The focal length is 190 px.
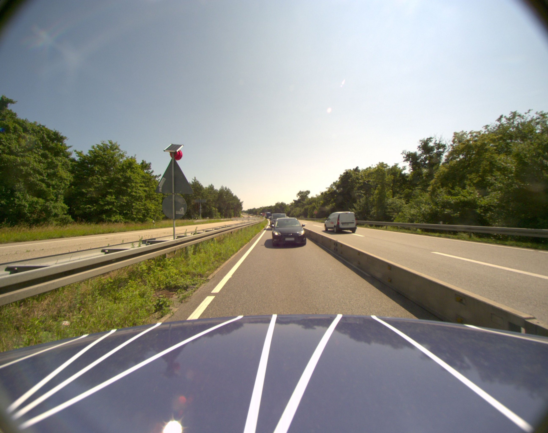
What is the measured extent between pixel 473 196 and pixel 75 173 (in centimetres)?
3965

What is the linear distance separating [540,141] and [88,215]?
40072 millimetres

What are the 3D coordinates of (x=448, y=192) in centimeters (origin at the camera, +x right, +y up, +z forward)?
(1429, 216, 1583)

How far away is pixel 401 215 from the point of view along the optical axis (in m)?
22.0

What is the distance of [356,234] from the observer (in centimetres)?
1336

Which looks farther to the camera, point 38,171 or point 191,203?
point 191,203

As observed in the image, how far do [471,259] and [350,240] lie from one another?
575 cm

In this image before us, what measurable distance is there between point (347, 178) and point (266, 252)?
37127 mm

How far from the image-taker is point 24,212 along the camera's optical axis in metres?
14.9

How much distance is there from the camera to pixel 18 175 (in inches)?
644

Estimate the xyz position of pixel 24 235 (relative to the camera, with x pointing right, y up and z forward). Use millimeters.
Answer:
(-16000, -1072, 12280)

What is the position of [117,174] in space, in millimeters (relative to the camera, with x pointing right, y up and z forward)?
(-21165, 5912, 25765)

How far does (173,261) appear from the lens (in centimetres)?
559

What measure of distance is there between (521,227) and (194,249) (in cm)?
1502

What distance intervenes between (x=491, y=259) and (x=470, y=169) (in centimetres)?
1482

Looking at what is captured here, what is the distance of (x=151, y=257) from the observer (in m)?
4.29

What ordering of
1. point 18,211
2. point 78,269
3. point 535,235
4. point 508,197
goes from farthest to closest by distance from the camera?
1. point 18,211
2. point 508,197
3. point 535,235
4. point 78,269

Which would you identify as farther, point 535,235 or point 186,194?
point 535,235

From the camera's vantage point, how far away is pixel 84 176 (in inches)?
949

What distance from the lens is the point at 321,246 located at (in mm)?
9890

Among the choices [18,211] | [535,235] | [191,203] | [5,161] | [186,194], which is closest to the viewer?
[186,194]

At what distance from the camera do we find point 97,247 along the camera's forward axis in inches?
351

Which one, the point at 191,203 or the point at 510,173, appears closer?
the point at 510,173
